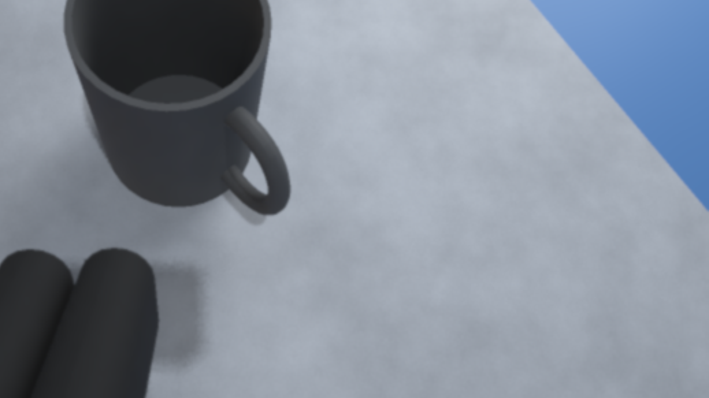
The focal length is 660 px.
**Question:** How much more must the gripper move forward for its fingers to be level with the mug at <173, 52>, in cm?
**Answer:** 25.3 cm

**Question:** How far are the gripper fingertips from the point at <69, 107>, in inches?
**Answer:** 10.7 in

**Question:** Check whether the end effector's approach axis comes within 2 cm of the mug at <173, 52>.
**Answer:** No

